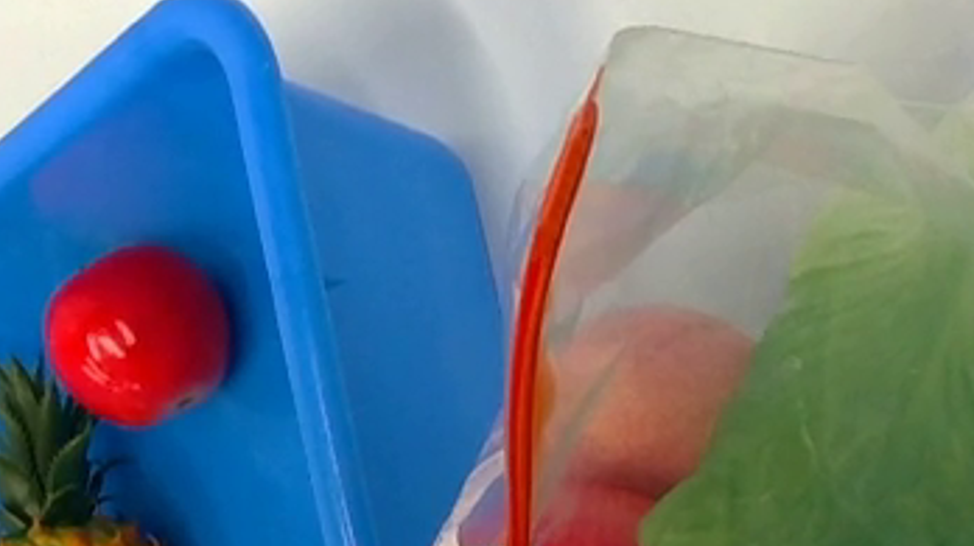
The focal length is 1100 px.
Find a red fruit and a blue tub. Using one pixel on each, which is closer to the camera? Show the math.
Red fruit: pixel (138, 326), depth ≈ 47.5 cm
Blue tub: pixel (348, 329), depth ≈ 33.0 cm
Depths: 33.0 < 47.5
Answer: blue tub
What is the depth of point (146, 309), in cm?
47.8
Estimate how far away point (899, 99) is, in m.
0.325
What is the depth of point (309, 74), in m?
0.483
